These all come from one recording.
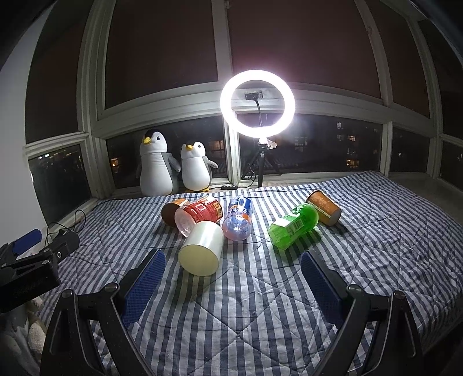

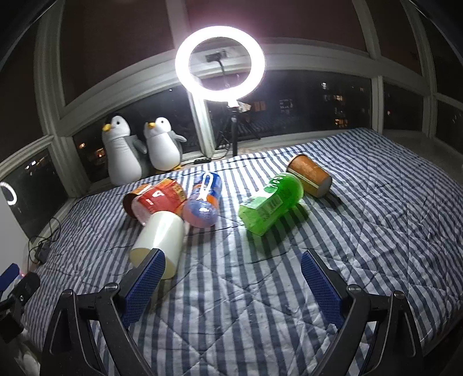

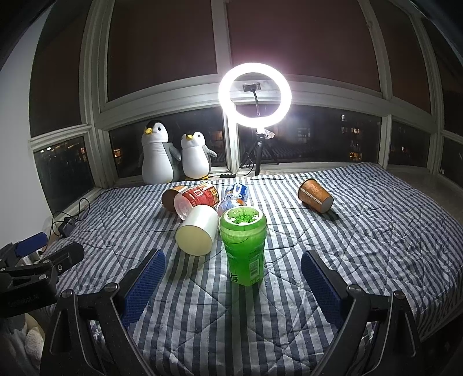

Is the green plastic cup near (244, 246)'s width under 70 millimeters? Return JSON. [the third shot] {"result": true}
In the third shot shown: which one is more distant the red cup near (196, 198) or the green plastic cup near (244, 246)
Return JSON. {"result": "red cup"}
